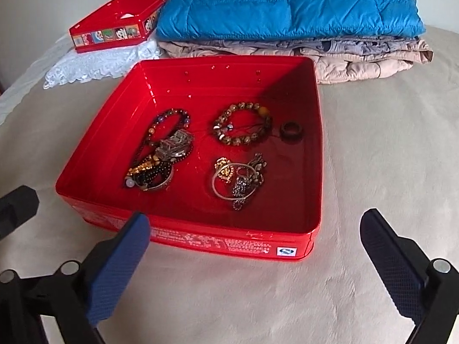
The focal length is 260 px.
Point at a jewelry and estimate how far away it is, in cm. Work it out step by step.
Position in the image: (220, 128)
Edges: (213, 130), (271, 116)
Size in the image = √((271 − 213)² + (130 − 116)²) = 60 px
Physical size ≈ 7.4 cm
Distance from the camera = focal length × physical size / size in the image = 260 × 7.4 / 60 = 32.1 cm
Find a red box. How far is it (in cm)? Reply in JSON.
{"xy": [279, 222], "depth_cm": 24.0}
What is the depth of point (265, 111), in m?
0.333
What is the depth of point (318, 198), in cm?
18.4
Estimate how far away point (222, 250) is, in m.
0.210
